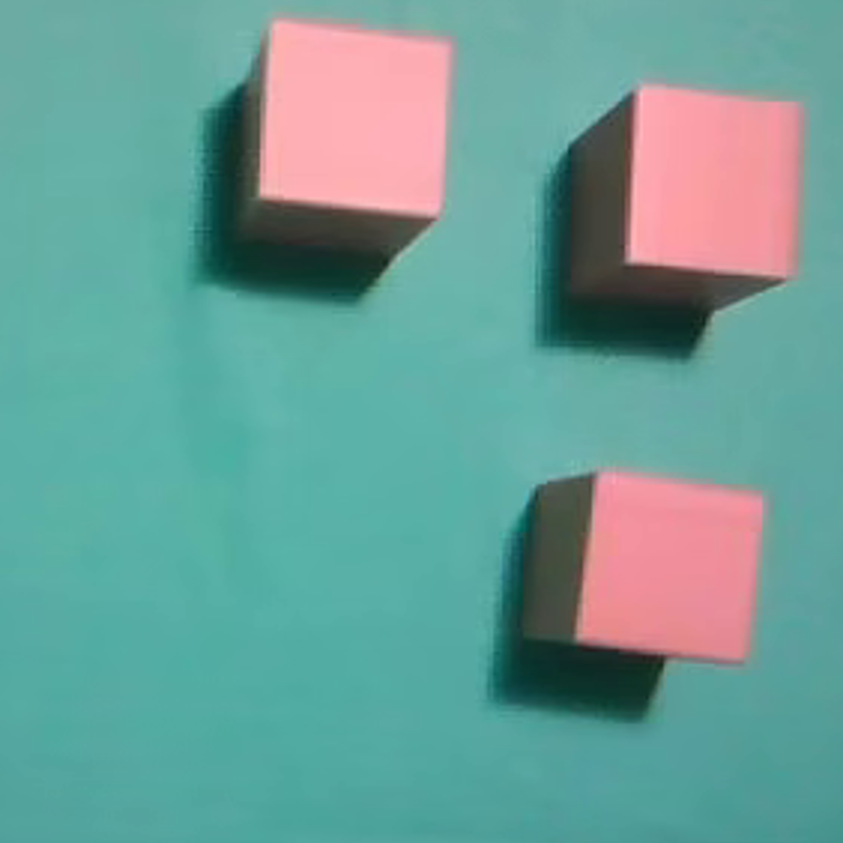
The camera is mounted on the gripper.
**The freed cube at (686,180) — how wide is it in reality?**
4 centimetres

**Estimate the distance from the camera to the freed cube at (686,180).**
24 centimetres

